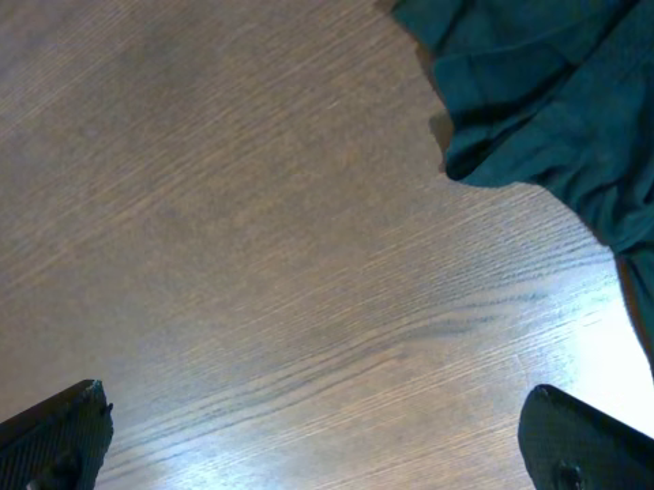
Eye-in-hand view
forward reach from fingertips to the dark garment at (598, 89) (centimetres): 18.2
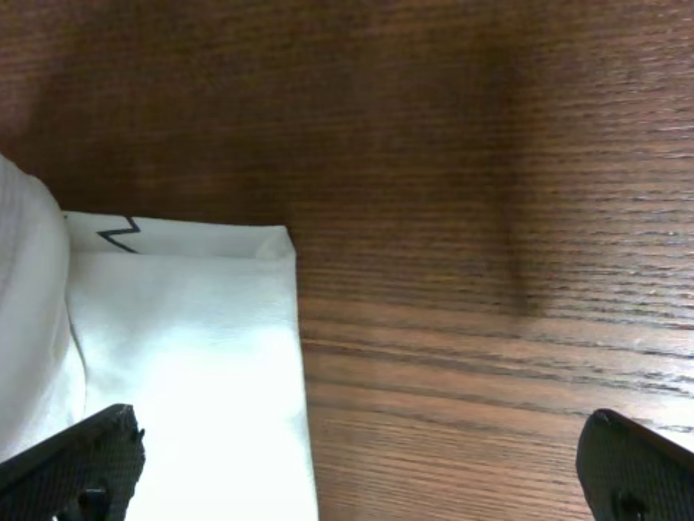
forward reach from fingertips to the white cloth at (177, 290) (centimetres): 5.2
